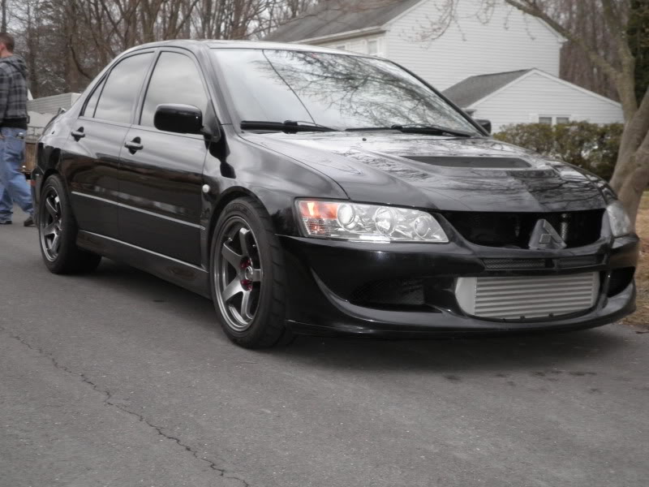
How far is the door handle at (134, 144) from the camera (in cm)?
499.1
